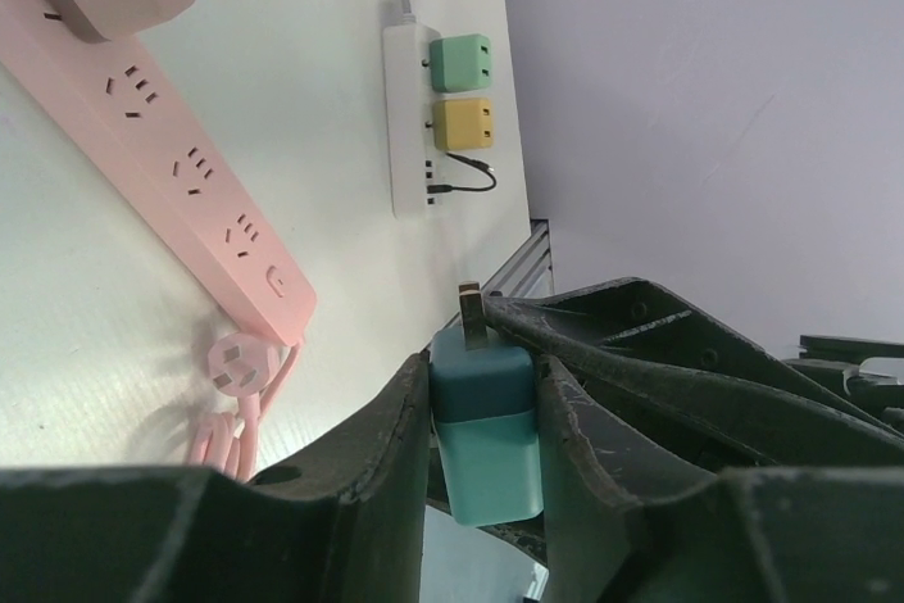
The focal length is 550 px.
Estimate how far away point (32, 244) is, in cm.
23.2
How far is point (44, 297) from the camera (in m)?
0.237
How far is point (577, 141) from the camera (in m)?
0.772
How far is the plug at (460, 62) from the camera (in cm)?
46.8
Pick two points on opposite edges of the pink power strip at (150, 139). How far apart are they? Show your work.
Real size ≈ 5.0 cm
Opposite edges: (108, 178), (188, 105)
Size in pixels = √((188 - 108)² + (178 - 105)²) = 108 px
